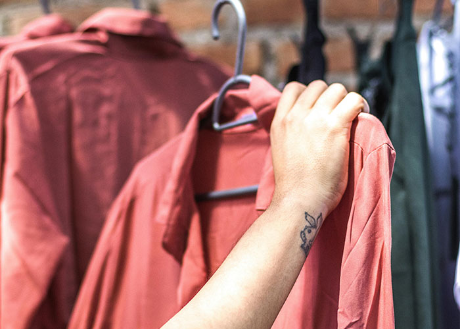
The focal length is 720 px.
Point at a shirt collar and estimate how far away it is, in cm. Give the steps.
Position in the image: (186, 156)
Edges: (163, 247), (257, 75)
Span in pixels = √((257 − 163)² + (247 − 75)²) = 196 px
True span ≈ 18.0 cm
Distance from the camera = focal length × true span / span in pixels = 720 × 18.0 / 196 = 66.1 cm
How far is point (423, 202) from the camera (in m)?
0.616
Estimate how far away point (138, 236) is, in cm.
71.3
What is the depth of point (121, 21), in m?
0.814
